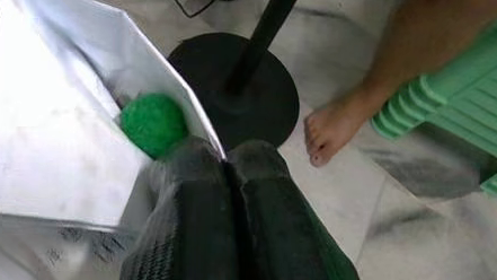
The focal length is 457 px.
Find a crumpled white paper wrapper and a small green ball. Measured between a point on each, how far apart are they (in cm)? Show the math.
Crumpled white paper wrapper: at (52, 139), depth ≈ 10.4 cm
Small green ball: at (151, 123), depth ≈ 11.1 cm
Offset across the image ≈ 2.2 cm
Depth offset = 11.1 - 10.4 = 0.7 cm
Total distance = √(offset across the image² + depth offset²) = √(2.2² + 0.7²) = 2.3 cm
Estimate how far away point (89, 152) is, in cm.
10.8
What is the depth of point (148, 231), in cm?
6.7
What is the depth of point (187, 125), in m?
0.111
